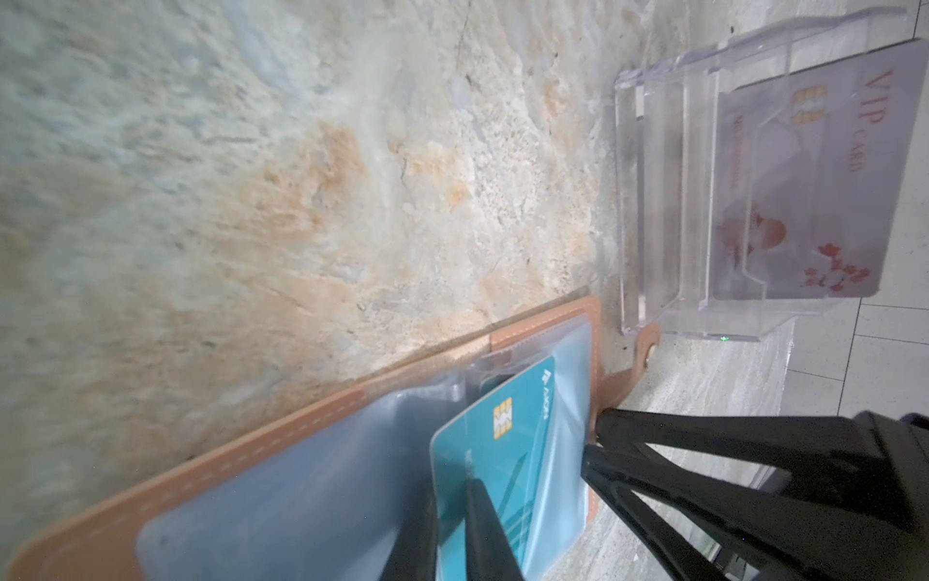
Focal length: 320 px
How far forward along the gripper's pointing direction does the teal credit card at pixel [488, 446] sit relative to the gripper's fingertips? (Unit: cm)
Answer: 1.2 centimeters.
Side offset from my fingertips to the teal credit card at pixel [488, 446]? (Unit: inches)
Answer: Right by 0.5 inches.
